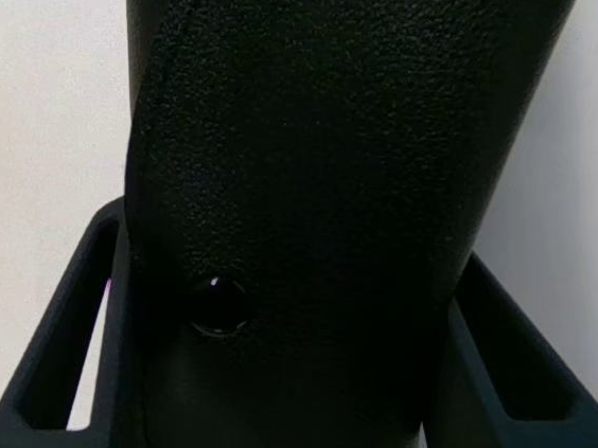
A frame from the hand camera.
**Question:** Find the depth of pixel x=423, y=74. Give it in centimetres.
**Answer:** Approximately 8.5 cm

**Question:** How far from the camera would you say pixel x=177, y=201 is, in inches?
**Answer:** Approximately 3.7 in

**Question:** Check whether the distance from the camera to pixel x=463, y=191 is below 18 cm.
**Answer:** Yes

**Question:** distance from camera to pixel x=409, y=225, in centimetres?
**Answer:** Approximately 9.4 cm

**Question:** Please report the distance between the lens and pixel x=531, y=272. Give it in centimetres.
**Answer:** Approximately 17.4 cm

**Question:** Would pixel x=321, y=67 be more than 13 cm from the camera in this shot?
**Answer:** No

